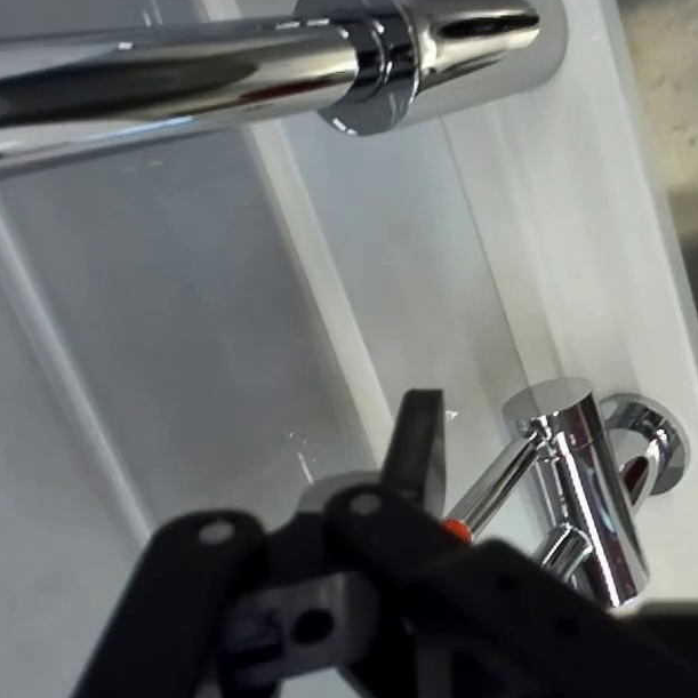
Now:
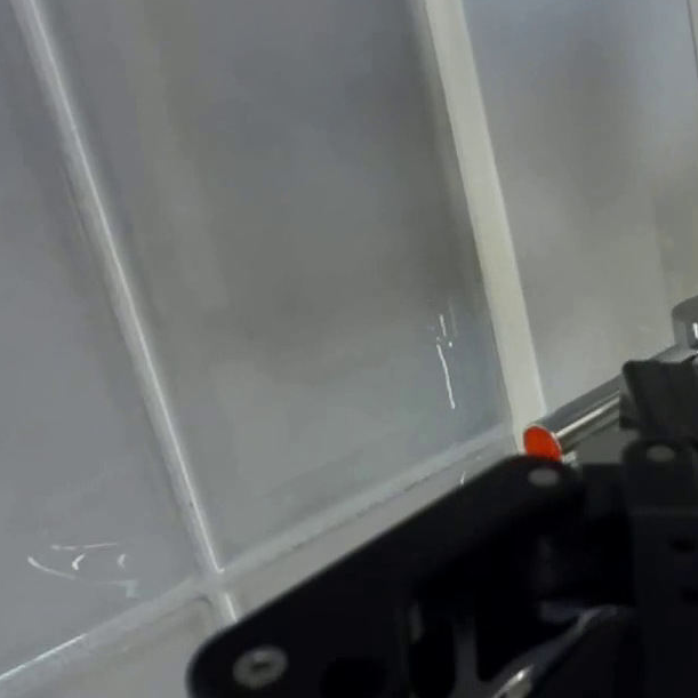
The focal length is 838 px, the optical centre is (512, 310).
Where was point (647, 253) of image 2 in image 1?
[467, 368]
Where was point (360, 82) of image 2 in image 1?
[255, 301]
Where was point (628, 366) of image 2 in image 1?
[508, 471]
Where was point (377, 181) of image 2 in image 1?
[279, 368]
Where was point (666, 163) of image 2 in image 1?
[467, 301]
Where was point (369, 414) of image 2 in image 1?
hidden
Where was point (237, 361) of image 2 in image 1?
hidden
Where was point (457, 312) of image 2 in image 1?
[347, 447]
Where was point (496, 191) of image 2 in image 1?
[362, 354]
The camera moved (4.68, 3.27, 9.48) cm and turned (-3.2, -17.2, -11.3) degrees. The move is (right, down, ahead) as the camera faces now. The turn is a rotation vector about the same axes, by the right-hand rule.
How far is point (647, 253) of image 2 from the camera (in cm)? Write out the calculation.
In image 1: (467, 368)
Lens distortion: small
Corrected for the turn = (467, 368) rotated by (3.2, 17.2, 11.3) degrees = (715, 337)
Disparity in y = 337 − 253 = 84 px
Pixels from centre = 337 − 310 = 27 px
Depth = (focal length × move down − pixels from centre × move ahead) ÷ disparity = (838 × 3.27 − 27 × 9.48) ÷ 84 = (2740.26 − 255.96) ÷ 84 = 2484.3 ÷ 84 = 29.6 cm
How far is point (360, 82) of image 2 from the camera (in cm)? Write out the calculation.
In image 1: (255, 301)
Lens distortion: small
Corrected for the turn = (255, 301) rotated by (3.2, 17.2, 11.3) degrees = (523, 231)
Disparity in x = 523 − 360 = 163 px
Pixels from centre = 523 − 512 = 11 px
Depth = (focal length × move right − pixels from centre × move ahead) ÷ disparity = (838 × 4.68 − 11 × 9.48) ÷ 163 = (3921.84 − 104.28) ÷ 163 = 3817.56 ÷ 163 = 23.4 cm
